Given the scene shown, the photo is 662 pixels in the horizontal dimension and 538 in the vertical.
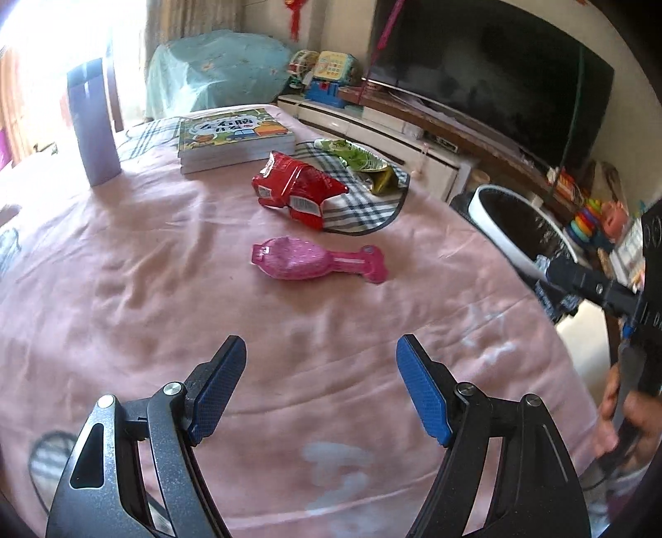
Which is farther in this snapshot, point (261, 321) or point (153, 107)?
point (153, 107)

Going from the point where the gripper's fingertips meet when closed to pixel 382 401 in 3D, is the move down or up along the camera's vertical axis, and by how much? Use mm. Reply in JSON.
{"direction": "down", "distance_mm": 43}

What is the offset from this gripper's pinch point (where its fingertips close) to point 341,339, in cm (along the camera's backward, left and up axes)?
(-3.2, -1.5, -0.9)

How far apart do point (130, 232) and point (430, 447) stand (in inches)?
12.02

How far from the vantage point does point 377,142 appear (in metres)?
1.099

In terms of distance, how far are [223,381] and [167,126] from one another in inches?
20.48

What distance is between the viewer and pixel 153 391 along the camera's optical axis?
12.0 cm

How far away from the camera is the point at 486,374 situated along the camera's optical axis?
0.494 ft

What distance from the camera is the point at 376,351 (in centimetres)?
16.0

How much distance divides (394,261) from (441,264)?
0.050 metres

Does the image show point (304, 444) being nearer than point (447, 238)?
Yes

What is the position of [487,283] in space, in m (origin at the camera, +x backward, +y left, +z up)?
(-0.209, -0.163, -0.011)

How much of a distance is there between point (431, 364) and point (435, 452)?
8.4 centimetres

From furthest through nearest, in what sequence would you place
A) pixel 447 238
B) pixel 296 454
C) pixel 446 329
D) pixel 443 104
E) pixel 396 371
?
pixel 443 104, pixel 447 238, pixel 446 329, pixel 396 371, pixel 296 454

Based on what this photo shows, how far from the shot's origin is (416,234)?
243 mm

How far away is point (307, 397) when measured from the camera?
135 millimetres

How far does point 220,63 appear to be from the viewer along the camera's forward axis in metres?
1.094

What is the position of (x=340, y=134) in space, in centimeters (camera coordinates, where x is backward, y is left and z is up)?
(-120.9, -11.1, 72.6)

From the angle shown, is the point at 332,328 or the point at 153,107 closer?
the point at 332,328

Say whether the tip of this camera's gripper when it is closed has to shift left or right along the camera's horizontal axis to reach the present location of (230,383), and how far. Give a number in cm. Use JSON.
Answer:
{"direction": "left", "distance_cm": 3.5}

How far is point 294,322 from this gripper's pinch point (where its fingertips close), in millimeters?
40

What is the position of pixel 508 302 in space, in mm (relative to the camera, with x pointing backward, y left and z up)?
(-197, -183, -29)

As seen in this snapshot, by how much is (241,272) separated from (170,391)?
12.8 cm

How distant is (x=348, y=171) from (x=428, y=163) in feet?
2.900

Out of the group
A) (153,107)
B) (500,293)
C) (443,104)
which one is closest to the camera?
(500,293)

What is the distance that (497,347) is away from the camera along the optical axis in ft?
0.545

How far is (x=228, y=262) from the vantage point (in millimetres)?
193
